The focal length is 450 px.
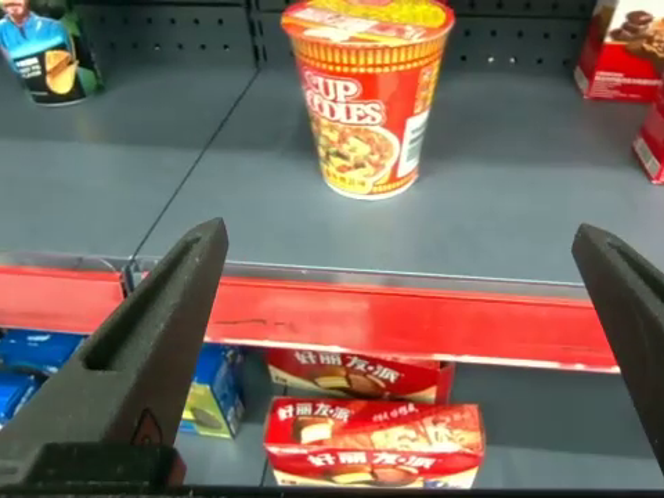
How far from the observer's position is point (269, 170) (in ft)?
1.110

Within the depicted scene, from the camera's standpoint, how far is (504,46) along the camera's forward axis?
1.431ft

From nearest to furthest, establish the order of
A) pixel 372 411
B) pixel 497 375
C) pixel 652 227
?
pixel 652 227
pixel 372 411
pixel 497 375

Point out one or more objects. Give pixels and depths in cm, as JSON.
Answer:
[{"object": "noodle cup", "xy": [367, 96], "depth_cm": 24.8}, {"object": "chip can", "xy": [43, 50], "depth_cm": 41.3}]

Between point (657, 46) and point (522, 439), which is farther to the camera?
point (522, 439)

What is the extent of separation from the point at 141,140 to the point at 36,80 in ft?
0.422

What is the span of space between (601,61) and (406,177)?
225mm

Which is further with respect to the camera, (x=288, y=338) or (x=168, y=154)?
(x=168, y=154)

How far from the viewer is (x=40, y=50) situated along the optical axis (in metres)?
0.413

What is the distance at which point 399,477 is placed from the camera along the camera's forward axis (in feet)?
1.690

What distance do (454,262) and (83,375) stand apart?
20.6cm

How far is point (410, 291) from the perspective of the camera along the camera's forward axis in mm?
244

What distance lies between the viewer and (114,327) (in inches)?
3.40

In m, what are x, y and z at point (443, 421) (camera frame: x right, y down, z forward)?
(0.126, 0.193, 0.498)

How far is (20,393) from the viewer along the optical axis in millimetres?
561

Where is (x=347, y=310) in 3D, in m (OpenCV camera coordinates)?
(0.009, 0.034, 0.251)

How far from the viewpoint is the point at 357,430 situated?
50.2 cm
